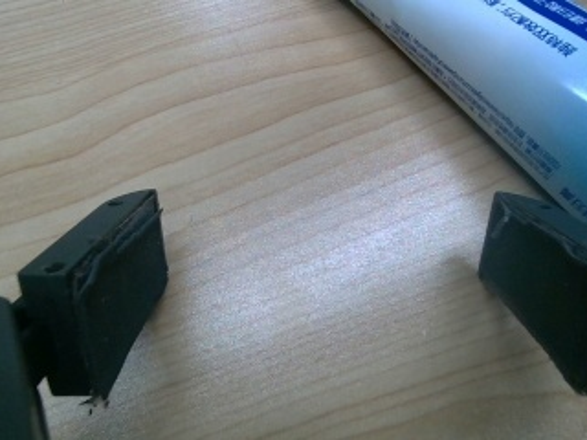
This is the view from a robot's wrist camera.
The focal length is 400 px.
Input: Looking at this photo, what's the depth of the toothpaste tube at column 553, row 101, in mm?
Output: around 96 mm
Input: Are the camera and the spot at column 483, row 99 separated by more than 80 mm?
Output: yes
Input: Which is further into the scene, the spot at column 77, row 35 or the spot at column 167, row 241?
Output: the spot at column 77, row 35
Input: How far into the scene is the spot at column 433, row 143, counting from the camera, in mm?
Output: around 121 mm
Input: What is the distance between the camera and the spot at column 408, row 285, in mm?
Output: around 103 mm
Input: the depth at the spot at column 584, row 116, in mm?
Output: around 92 mm
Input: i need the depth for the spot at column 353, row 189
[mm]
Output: around 114 mm
